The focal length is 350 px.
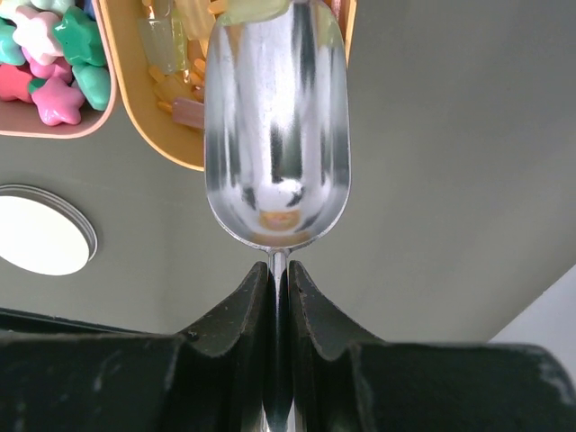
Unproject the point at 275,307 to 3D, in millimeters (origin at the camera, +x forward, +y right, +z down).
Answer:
(109, -4, 27)

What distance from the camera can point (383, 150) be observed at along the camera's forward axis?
0.733 ft

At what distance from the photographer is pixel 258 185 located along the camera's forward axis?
0.366 feet

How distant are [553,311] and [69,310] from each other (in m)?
0.46

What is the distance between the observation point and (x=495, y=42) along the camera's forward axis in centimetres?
18.1

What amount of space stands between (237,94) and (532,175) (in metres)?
0.22

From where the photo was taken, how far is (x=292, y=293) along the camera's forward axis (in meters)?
0.10

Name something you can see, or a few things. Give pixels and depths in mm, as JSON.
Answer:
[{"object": "shiny metal scoop", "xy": [277, 134], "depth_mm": 110}]

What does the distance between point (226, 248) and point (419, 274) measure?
163 mm

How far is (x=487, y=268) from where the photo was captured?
289 millimetres

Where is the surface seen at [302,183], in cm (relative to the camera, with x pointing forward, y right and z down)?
(11.3, 0.5, -1.1)

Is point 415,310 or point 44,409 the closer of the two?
point 44,409

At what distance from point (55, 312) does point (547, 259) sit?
17.81 inches

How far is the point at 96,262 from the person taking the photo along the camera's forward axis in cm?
29.9

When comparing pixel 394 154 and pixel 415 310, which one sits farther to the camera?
pixel 415 310

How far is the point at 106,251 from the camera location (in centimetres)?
29.1

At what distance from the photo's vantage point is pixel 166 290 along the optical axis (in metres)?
0.32

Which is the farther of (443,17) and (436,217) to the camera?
(436,217)
